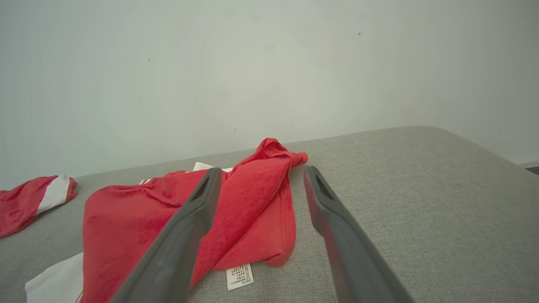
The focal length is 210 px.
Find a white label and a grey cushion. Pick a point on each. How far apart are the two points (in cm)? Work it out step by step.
White label: at (238, 274), depth: about 21.0 cm
Grey cushion: at (440, 200), depth: about 24.7 cm
Gap in the image plane: about 25.0 cm
Depth gap = 24.7 - 21.0 = 3.7 cm
Total distance = sqrt(gap in the image plane^2 + depth gap^2) = sqrt(25.0^2 + 3.7^2) = 25.3 cm
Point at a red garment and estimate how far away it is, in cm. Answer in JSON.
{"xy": [129, 211], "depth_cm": 26.4}
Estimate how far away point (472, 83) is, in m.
0.562
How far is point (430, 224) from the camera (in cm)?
22.1
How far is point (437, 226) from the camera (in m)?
0.218
